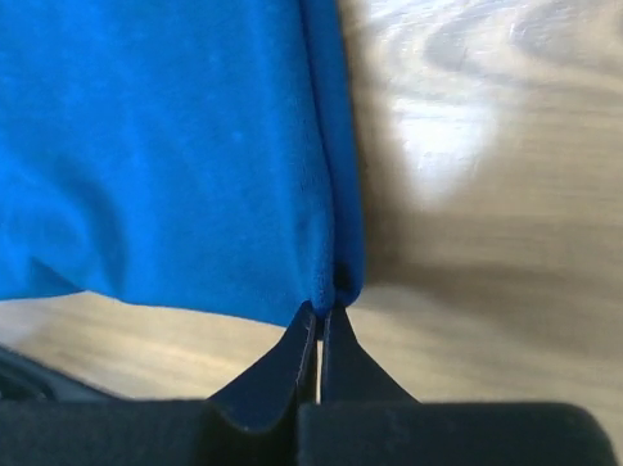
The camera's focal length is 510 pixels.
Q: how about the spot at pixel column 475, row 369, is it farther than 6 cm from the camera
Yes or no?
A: yes
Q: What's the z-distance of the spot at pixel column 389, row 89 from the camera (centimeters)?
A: 12.8 cm
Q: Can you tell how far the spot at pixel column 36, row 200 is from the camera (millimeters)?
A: 226 mm
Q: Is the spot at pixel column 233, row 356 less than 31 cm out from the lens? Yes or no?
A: yes
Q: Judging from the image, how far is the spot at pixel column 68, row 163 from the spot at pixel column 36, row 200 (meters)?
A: 0.030 m
